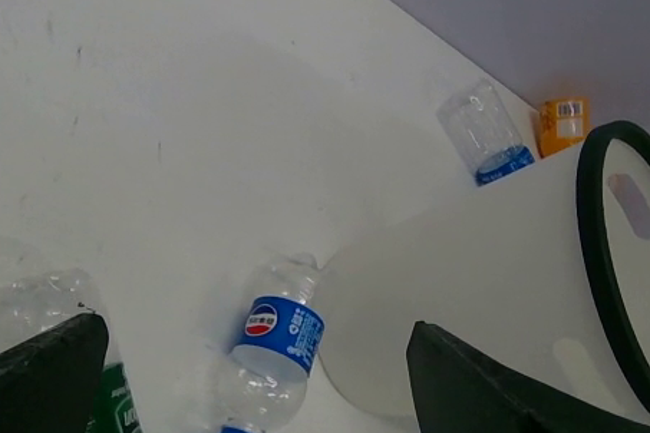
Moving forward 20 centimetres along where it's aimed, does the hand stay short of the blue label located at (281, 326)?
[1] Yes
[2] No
2

